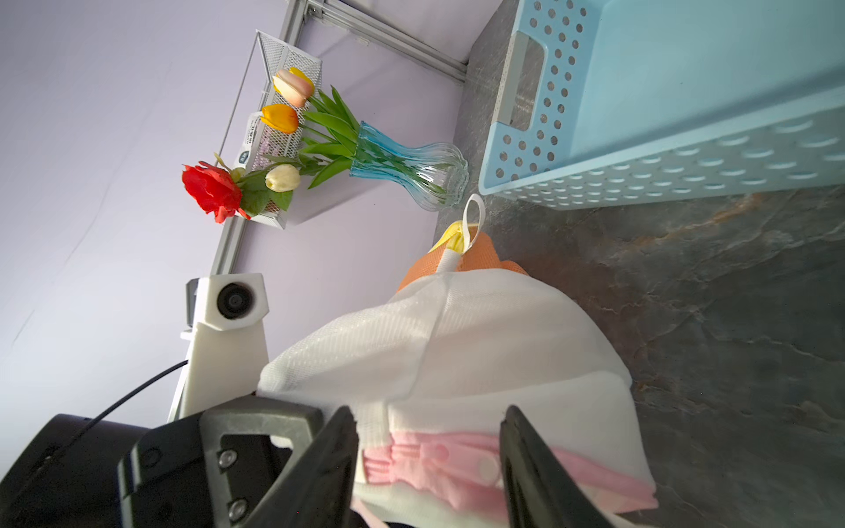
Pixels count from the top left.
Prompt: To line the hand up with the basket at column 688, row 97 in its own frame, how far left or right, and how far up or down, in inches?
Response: right: 6.7 / up: 3.5

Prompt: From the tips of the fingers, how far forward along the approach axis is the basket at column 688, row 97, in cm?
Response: 15.4

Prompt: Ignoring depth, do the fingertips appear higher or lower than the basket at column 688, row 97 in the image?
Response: lower

